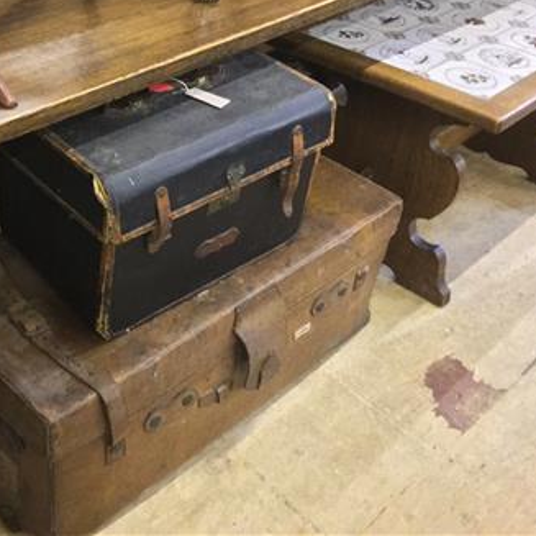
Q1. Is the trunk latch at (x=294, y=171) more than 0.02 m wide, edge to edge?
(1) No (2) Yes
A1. (2)

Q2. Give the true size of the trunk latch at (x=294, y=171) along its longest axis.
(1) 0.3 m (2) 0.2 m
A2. (2)

